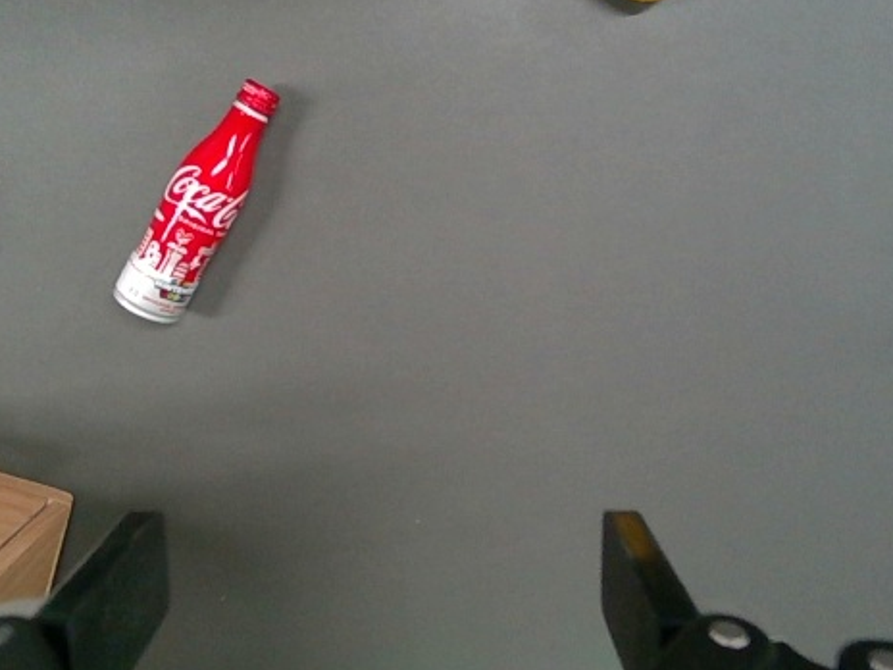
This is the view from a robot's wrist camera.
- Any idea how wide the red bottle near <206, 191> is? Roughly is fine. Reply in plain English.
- Around 2 in, I'd say.
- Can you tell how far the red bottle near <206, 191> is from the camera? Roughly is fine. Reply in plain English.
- Depth: 21 in.
